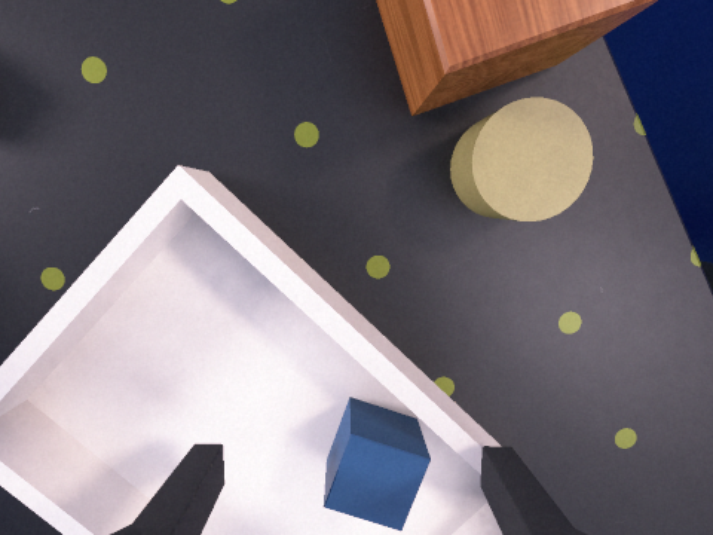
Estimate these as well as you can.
Along the viewing direction, how far away is the spot at [14, 149] in mm? No need to be exact. Return JSON. -> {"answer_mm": 142}
Which is nearest the camera out of the tray at pixel [207, 376] and the block at pixel [375, 464]? Return JSON. -> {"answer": "block"}
Out of the cylinder at pixel [523, 161] and the spot at [272, 532], which one is the farther away? Return JSON. -> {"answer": "spot at [272, 532]"}
Depth reading at the spot at [324, 91] in mm? No need to be exact. Return JSON. -> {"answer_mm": 142}
Depth estimate for the spot at [697, 370], please. Use mm. No need to be exact. Return JSON. -> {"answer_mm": 161}
Distance from the block at pixel [375, 464] to the tray at pixel [207, 376] in mm? No need to be exact. Return JSON. -> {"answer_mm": 66}
